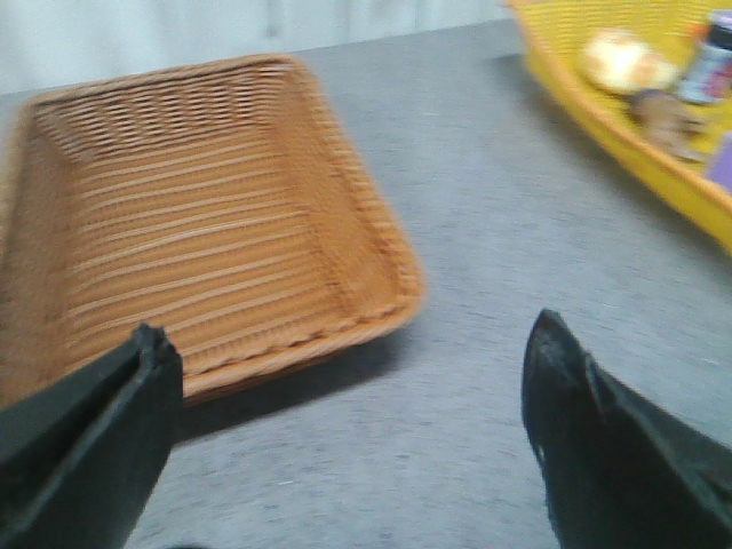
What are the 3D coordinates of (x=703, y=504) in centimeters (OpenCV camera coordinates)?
(3.7, 2.8, 6.2)

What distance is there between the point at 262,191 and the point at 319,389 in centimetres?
18.9

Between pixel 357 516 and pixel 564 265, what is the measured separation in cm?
23.2

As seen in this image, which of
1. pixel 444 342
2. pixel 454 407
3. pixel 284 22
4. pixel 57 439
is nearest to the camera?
pixel 57 439

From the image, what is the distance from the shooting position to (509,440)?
12.32 inches

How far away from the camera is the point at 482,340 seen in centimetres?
36.3

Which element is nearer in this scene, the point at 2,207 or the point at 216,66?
the point at 2,207

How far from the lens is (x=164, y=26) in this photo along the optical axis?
0.617 m

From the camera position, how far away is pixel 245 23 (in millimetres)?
645

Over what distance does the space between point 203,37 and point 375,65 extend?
0.650ft

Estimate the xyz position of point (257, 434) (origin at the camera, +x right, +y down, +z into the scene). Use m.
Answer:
(-0.061, 0.104, 0.317)

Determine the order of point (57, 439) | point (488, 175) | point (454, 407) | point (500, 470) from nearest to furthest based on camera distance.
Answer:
point (57, 439) → point (500, 470) → point (454, 407) → point (488, 175)

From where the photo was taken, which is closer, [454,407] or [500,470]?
[500,470]

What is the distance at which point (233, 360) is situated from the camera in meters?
0.275

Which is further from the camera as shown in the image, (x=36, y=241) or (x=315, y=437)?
(x=36, y=241)

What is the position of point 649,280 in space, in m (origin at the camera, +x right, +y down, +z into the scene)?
(0.199, 0.022, 0.399)

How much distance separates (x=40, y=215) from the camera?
0.403m

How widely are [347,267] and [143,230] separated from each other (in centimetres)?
17.0

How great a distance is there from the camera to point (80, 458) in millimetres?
71

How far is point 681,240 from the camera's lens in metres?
0.428

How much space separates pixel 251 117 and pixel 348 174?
186 millimetres

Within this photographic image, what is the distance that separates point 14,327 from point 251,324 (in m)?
0.131

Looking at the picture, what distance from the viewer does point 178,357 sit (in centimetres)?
9.9
